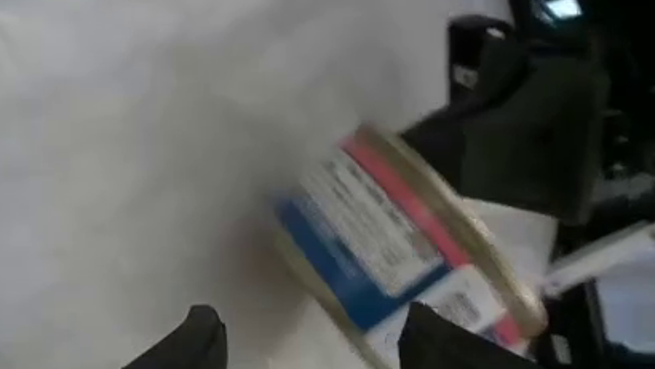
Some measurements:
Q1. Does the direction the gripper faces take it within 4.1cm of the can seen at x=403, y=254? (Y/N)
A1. Y

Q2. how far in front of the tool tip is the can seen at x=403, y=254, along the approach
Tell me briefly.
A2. Something like 3.5cm.

